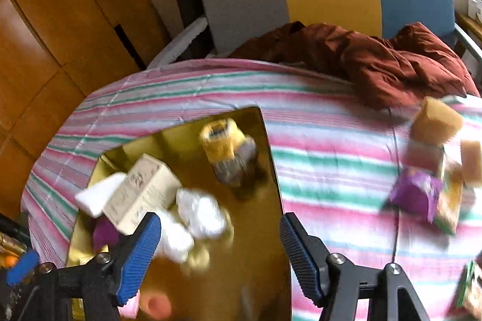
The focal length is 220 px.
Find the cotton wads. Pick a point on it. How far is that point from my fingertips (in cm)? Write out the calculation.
Where the fingertips would meet: at (223, 215), depth ≈ 12.9 cm
Cotton wads: at (200, 214), depth ≈ 20.9 cm
Ahead = object depth − fingertip depth = 20.9 − 12.9 = 8.0 cm
Right of the fingertips ≈ -2.2 cm
Down from the fingertips ≈ 2.1 cm
Distance = √(ahead² + right² + down²) = √(8.0² + (-2.2)² + 2.1²) = 8.6 cm
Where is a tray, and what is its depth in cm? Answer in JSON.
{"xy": [259, 280], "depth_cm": 17.8}
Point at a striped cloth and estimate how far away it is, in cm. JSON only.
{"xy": [329, 158], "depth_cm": 23.0}
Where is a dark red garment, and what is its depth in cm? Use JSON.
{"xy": [381, 67], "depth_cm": 22.4}
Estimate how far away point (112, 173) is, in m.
0.320
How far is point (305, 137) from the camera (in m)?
0.258
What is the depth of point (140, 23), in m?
1.094
